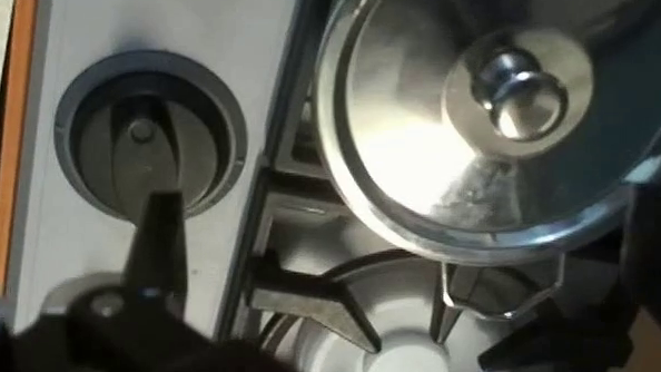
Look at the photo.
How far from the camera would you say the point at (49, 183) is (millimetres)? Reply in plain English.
Relative to the camera, the point at (49, 183) sits at a depth of 263 millimetres.

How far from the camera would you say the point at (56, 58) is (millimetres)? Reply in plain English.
Relative to the camera, the point at (56, 58) sits at a depth of 241 millimetres.

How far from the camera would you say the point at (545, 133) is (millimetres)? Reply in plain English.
Relative to the camera, the point at (545, 133) sits at a depth of 199 millimetres.

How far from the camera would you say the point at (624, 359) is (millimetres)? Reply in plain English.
Relative to the camera, the point at (624, 359) sits at a depth of 310 millimetres.

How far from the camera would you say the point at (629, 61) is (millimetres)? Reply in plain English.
Relative to the camera, the point at (629, 61) sits at a depth of 205 millimetres.

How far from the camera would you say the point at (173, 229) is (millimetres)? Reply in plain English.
Relative to the camera, the point at (173, 229) sits at a depth of 139 millimetres.

